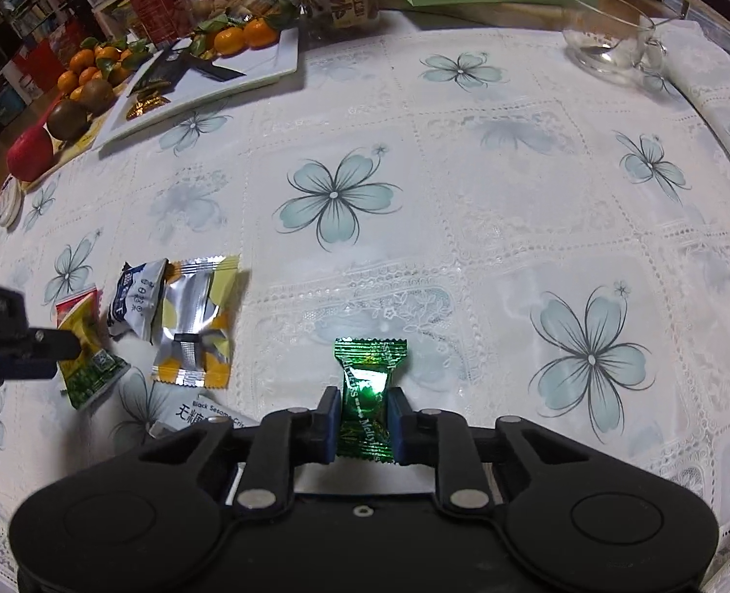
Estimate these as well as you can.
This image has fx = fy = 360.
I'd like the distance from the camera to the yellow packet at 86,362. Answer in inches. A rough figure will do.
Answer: 7
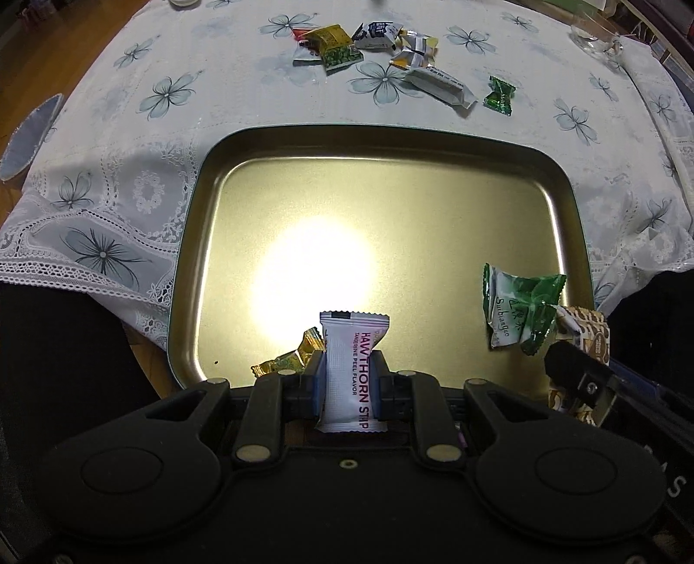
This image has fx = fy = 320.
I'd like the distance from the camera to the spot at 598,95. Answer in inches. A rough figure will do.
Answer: 13
